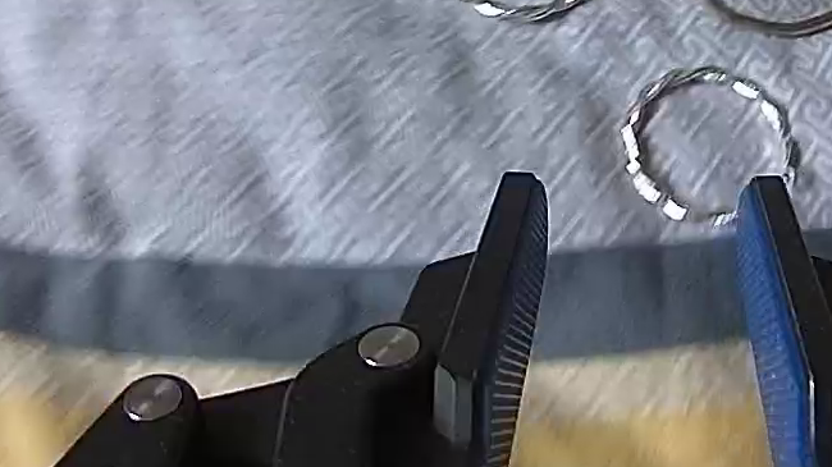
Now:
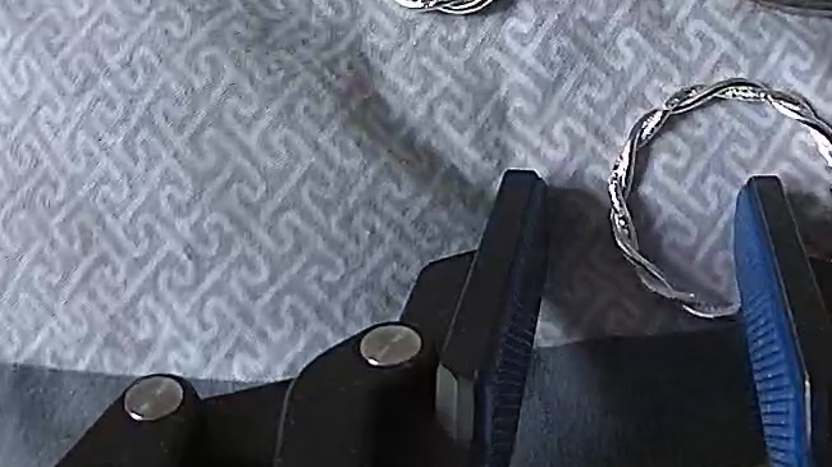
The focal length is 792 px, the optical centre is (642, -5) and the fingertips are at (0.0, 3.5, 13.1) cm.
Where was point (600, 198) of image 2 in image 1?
[621, 146]
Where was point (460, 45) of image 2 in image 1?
[527, 41]
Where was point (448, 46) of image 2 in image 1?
[518, 42]
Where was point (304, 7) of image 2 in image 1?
[416, 11]
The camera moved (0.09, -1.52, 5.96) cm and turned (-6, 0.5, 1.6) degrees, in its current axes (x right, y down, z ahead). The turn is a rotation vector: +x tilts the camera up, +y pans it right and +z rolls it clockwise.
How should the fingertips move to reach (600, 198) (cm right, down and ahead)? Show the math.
Same point in image 1: (621, 146)
Lens distortion: small
With the camera's turn undone = (621, 146) rotated by (6, -0.5, -1.6) degrees = (617, 62)
Parallax in y = 62 - 198 = -136 px
Pixels from centre = 62 - (-5) = 67 px
Depth = (focal length * move down - pixels from centre * move ahead) / parallax = (792 * (-1.52) - 67 * 5.96) / (-136) = (-1203.84 - 399.32) / (-136) = -1603.16 / (-136) = 11.8 cm
Right of the camera = (x - centre x) * depth / focal length = (600 - 642) * 11.8 / 792 = -0.6 cm
Down from the camera = (y - centre y) * depth / focal length = (198 - (-5)) * 11.8 / 792 = 3.0 cm
From the fingertips = (right, down, depth) - fingertips = (-0.6, 3.0, 11.8) - (0.0, 3.5, 13.1) = (-0.6, -0.5, -1.3) cm
Between the fingers? yes
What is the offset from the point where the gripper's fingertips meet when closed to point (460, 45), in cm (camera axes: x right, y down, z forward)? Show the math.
Same point in image 1: (527, 41)
Lens distortion: small
With the camera's turn undone = (527, 41) rotated by (6, -0.5, -1.6) degrees = (520, -39)
Parallax in y = -39 - 45 = -84 px
Pixels from centre = -39 - (-5) = -34 px
Depth = (focal length * move down - pixels from centre * move ahead) / parallax = (792 * (-1.52) - (-34) * 5.96) / (-84) = (-1203.84 - (-202.64)) / (-84) = -1001.2 / (-84) = 11.9 cm
Right of the camera = (x - centre x) * depth / focal length = (460 - 642) * 11.9 / 792 = -2.7 cm
Down from the camera = (y - centre y) * depth / focal length = (45 - (-5)) * 11.9 / 792 = 0.8 cm
From the fingertips = (right, down, depth) - fingertips = (-2.7, 0.8, 11.9) - (0.0, 3.5, 13.1) = (-2.7, -2.7, -1.2) cm
Between the fingers? no
